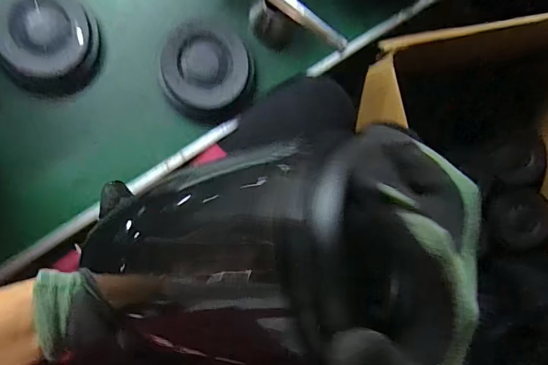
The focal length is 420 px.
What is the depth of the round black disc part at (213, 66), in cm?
53.5
